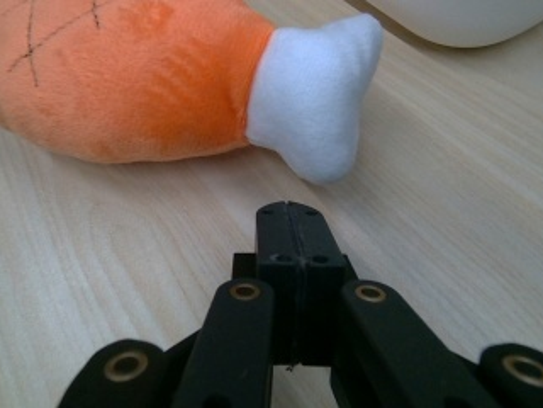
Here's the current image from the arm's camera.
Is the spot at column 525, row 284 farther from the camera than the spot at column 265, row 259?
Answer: Yes
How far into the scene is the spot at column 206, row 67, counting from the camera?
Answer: 103 millimetres
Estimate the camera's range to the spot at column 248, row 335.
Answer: 58 millimetres
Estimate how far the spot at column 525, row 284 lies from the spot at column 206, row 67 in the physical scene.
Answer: 116 millimetres
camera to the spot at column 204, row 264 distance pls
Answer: 122 millimetres
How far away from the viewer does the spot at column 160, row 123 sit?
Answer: 108 millimetres
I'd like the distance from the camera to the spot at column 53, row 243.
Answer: 127 millimetres
